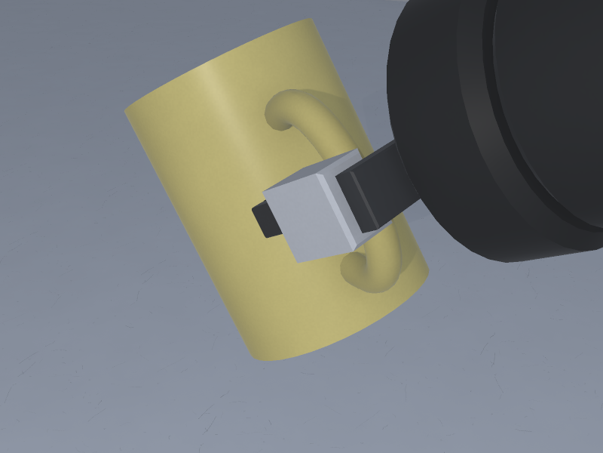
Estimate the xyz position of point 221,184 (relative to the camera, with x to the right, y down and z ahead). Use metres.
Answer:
(-0.024, -0.013, 0.237)

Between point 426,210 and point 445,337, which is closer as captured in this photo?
point 445,337

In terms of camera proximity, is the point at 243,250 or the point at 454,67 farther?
the point at 243,250

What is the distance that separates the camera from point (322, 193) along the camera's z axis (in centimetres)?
17.5

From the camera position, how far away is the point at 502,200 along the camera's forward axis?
0.164 m

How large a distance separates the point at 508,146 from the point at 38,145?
1.102 meters

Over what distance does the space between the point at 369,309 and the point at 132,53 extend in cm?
164.0

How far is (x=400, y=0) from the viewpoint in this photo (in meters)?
2.532

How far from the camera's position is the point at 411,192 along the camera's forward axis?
181 millimetres

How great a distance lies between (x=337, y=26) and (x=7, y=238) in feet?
4.639

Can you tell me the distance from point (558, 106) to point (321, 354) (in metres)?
0.527

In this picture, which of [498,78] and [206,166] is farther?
[206,166]

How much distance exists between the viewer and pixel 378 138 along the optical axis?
120.1 cm

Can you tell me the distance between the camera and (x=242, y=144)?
23.2 cm

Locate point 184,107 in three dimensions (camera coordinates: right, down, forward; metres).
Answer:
(-0.035, -0.036, 0.233)

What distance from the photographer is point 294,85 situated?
23.6cm

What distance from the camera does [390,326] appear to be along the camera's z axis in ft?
2.292
